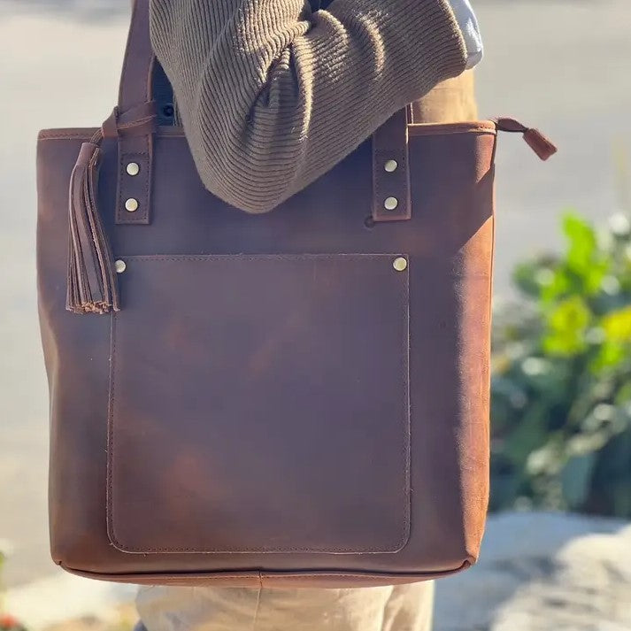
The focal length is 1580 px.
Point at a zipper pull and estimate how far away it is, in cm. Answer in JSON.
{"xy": [528, 136], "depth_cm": 125.9}
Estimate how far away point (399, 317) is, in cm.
118.8
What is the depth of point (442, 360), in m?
1.193
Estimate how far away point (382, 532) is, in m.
1.193
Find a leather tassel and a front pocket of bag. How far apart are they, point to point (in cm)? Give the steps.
Leather tassel: pixel (88, 240), depth ≈ 117.7 cm
Front pocket of bag: pixel (258, 405), depth ≈ 118.4 cm
Difference across the image ≈ 17.7 cm
Depth difference = 118.4 - 117.7 = 0.7 cm
Total distance = √(difference across the image² + depth difference²) = √(17.7² + 0.7²) = 17.7 cm
